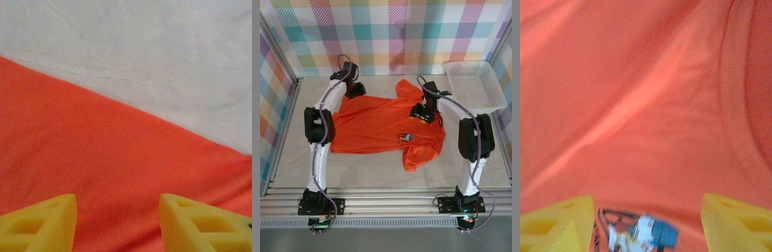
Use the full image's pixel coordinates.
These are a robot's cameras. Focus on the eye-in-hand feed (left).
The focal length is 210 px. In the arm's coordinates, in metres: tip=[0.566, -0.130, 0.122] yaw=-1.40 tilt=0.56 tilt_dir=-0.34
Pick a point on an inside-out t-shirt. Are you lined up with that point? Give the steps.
Inside-out t-shirt: at (56, 157)
Spot straight below the gripper: (88, 173)
Offset right in the image ≈ -0.025 m
Offset up in the image ≈ 0.013 m
Image right, in the arm's axes = (cos(yaw), sin(yaw)) = (cos(-1.40), sin(-1.40)) = (0.170, -0.985)
Image up, in the arm's axes = (-sin(yaw), cos(yaw)) = (0.985, 0.170)
Move = offset right · image right + offset up · image up = -0.025 · (0.170, -0.985) + 0.013 · (0.985, 0.170) = (0.009, 0.027) m
Goal = tip + move = (0.566, -0.130) + (0.009, 0.027) = (0.575, -0.103) m
Distance to move = √(0.009² + 0.027²) = 0.028 m
Lined up (within 0.02 m)? 0.028 ≥ 0.02, so no
